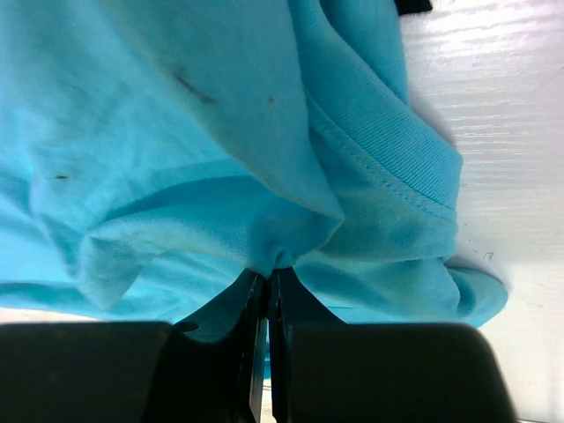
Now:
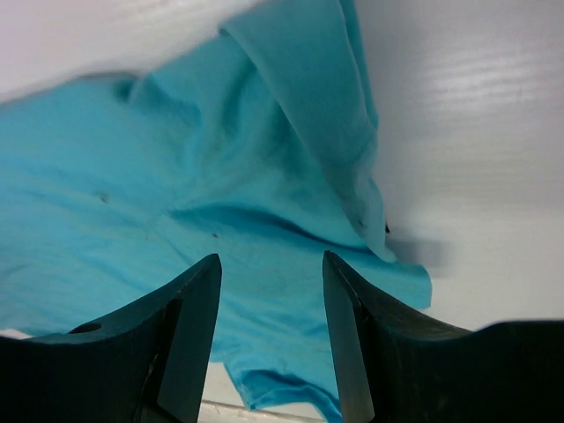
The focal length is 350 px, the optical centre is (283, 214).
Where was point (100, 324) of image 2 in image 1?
on the gripper
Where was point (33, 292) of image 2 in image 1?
out of view
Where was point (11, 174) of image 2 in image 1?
out of view
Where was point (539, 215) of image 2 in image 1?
out of view
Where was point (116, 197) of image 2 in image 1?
out of view
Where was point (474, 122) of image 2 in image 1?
out of view
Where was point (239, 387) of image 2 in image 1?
hidden
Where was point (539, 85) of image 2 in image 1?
out of view
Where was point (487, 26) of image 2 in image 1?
out of view
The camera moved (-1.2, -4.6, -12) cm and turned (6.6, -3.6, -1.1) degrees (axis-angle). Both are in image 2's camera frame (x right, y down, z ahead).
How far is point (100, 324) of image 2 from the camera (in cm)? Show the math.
In image 1: it moves with the camera, so can't triangulate
Depth ≈ 7.5 cm
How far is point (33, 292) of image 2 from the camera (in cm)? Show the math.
In image 1: out of view, so can't triangulate
Depth ≈ 38.6 cm
